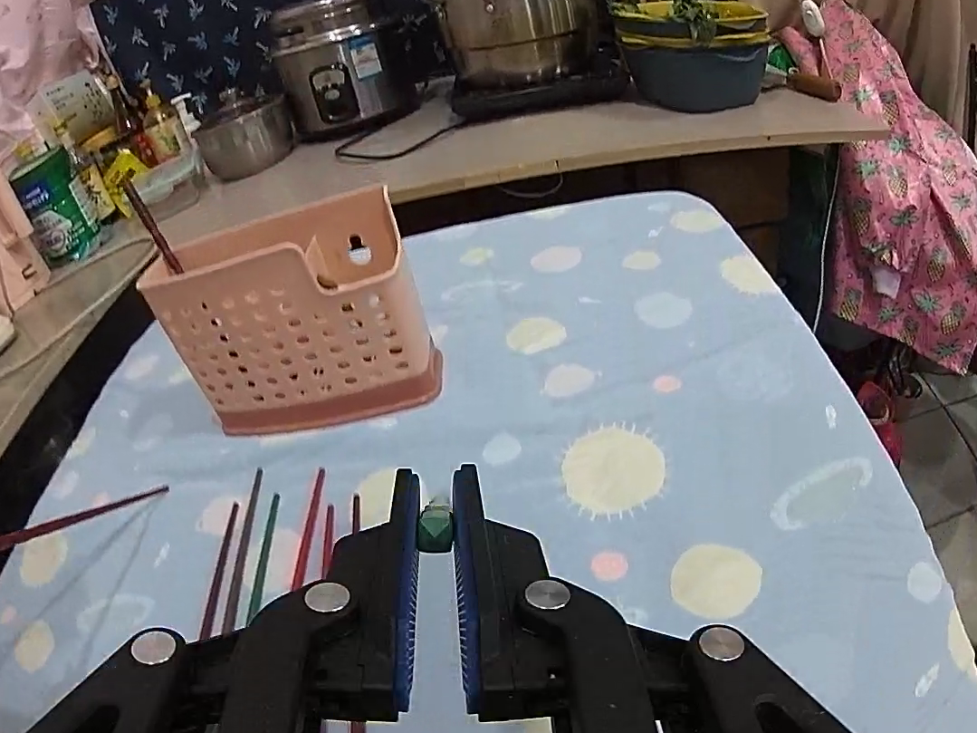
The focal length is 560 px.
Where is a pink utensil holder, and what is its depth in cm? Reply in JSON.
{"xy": [296, 318], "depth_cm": 36.3}
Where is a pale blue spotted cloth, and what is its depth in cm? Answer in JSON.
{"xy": [638, 396], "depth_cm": 35.0}
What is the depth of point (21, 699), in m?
0.255
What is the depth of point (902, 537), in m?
0.210
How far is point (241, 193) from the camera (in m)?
0.856
